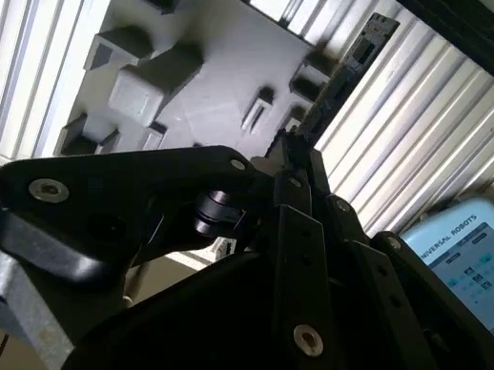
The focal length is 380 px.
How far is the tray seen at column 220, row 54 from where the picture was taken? 0.342 meters
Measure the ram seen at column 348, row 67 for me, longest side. 0.056 meters
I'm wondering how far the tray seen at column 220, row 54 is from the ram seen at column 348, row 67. 0.219 meters
